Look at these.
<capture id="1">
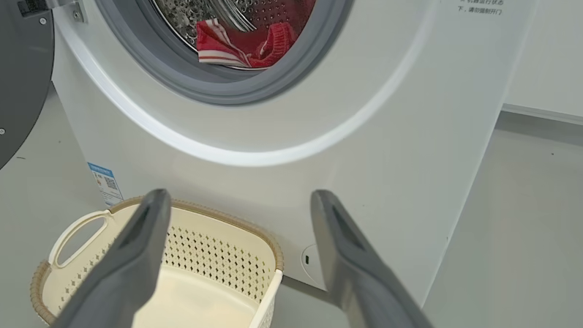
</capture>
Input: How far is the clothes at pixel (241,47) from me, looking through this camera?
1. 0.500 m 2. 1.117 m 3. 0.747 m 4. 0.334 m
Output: 1
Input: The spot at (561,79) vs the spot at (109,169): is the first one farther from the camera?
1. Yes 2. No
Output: 1
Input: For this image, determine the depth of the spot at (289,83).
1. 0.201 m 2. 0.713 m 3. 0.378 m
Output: 3
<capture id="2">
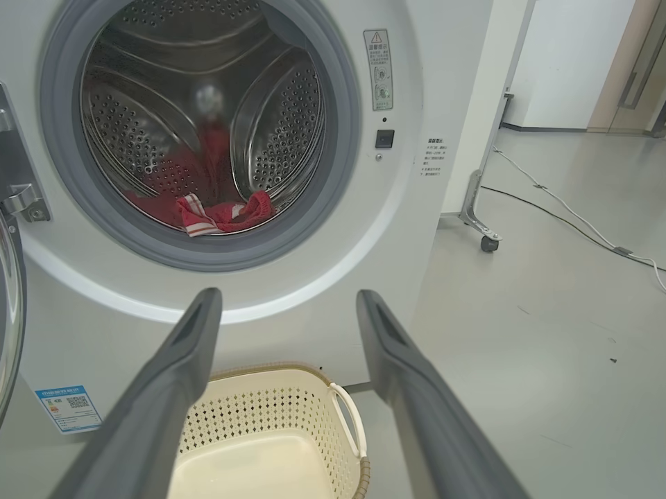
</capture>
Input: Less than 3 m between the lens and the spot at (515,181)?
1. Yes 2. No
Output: 1
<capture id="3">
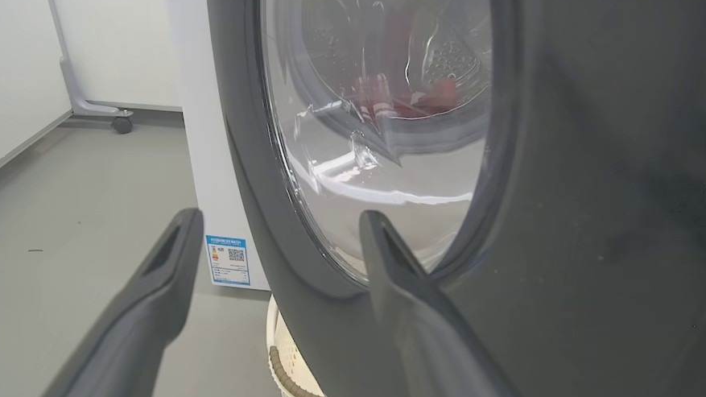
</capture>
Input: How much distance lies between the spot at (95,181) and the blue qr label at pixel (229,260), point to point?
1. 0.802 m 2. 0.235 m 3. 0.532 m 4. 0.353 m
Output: 3
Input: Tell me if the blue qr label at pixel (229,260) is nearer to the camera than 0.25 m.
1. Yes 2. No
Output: 2
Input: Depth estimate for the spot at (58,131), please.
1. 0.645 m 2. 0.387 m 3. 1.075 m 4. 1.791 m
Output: 3
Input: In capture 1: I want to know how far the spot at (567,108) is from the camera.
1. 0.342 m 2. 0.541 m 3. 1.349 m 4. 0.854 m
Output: 4
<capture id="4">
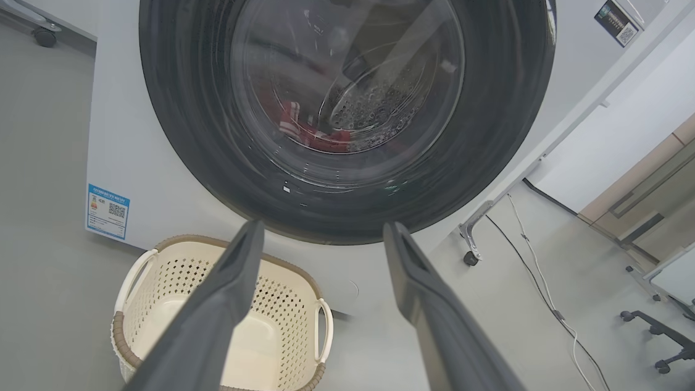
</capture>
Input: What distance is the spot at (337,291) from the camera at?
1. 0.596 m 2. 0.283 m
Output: 1
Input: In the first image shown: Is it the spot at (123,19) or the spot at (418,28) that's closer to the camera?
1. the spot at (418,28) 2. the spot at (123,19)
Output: 1
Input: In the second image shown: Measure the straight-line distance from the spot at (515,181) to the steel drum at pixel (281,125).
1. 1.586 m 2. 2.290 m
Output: 1
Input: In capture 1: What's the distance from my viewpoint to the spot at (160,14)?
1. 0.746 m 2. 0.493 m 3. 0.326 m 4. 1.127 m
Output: 2
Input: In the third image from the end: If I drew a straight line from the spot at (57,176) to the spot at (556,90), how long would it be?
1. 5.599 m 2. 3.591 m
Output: 2
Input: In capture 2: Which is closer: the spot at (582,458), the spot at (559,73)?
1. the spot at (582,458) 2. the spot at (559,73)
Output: 1
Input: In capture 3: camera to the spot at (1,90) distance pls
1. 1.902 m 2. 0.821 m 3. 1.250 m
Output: 2
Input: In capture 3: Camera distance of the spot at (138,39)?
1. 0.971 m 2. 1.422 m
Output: 1
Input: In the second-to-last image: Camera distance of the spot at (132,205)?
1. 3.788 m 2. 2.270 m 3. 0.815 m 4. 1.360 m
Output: 3
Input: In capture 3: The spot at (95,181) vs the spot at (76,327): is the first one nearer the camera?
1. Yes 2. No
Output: 2
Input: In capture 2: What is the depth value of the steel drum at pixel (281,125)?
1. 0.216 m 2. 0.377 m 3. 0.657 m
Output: 3
